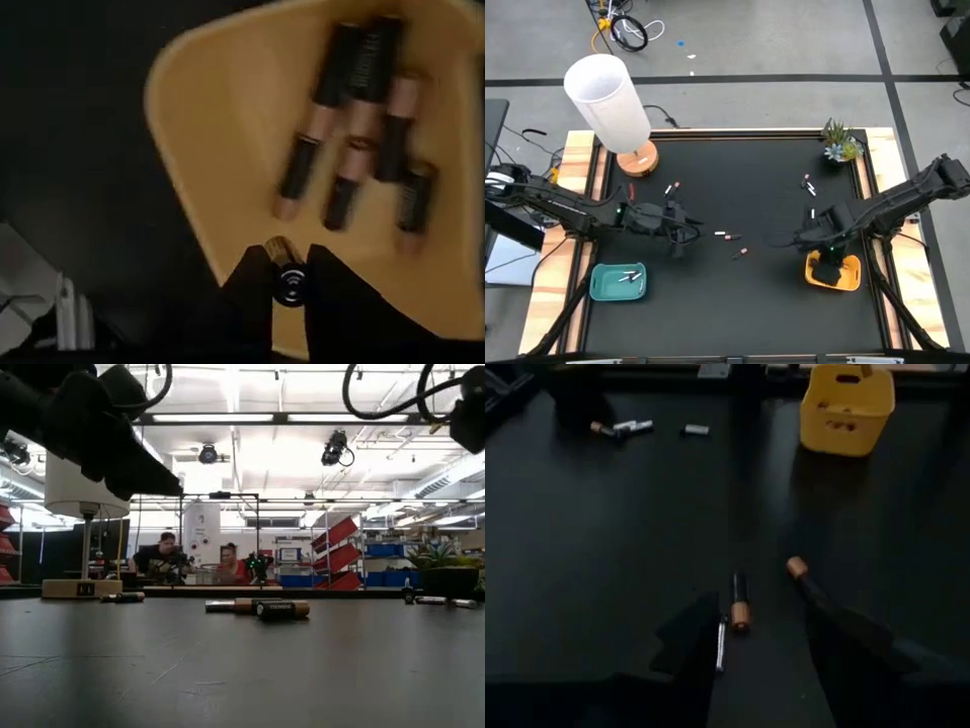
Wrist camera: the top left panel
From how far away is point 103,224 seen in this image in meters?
0.276

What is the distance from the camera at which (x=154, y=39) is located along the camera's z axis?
0.623 ft

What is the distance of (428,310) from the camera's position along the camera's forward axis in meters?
0.180

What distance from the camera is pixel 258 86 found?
0.572 feet

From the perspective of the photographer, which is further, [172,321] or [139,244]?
[172,321]

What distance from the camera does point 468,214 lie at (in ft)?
0.580

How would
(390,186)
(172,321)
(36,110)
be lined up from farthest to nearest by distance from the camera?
(172,321) → (36,110) → (390,186)

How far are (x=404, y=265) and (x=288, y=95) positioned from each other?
0.102 m

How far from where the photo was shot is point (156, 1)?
7.08 inches

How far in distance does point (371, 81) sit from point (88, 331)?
26.4 centimetres

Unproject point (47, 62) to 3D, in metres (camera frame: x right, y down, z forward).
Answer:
(-0.105, -0.064, 0.213)

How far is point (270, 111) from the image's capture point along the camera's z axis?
0.180 meters

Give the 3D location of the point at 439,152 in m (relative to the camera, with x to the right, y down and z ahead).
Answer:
(0.086, -0.013, 0.172)

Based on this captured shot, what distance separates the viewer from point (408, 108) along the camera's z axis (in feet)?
0.529

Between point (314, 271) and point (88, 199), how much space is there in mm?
217

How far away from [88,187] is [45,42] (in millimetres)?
93

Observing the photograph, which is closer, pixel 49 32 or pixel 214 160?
pixel 214 160

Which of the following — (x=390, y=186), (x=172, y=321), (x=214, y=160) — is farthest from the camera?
(x=172, y=321)

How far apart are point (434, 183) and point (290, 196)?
0.065m

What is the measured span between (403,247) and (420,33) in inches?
3.98

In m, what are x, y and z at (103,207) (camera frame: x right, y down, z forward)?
(-0.093, 0.017, 0.266)

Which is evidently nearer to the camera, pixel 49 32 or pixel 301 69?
pixel 301 69

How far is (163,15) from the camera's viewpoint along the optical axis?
18.2 cm
